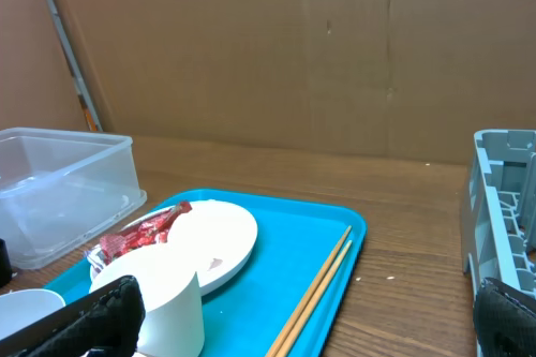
camera to the plate located at (216,229) distance pls
A: 0.948 meters
B: 0.446 meters
B
Am I, at my fingertips, closer than 0.6 meters to the teal tray located at (249,307)?
A: No
B: Yes
B
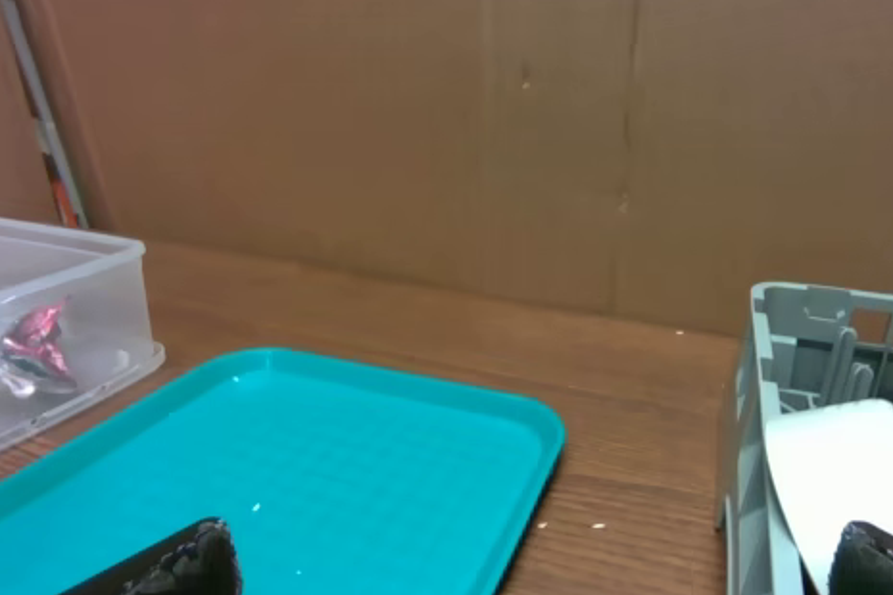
camera to the teal tray located at (369,469) distance pls
A: 0.408 meters
B: 0.197 meters
A
Am I, at my fingertips, closer than 0.78 meters to the dish rack located at (826,356)?
A: Yes
B: No
A
